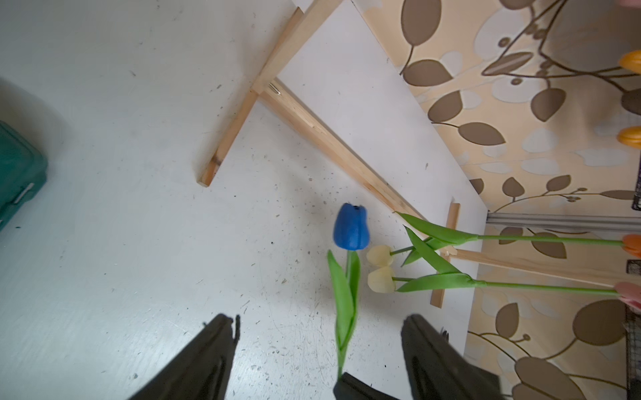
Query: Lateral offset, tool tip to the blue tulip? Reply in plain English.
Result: The sideways correction needed to align the end effector with the blue tulip is 31 mm to the right.
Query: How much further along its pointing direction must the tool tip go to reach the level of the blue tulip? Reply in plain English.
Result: Counting only the direction the gripper points, the blue tulip is ahead of the jaw tips by 127 mm.
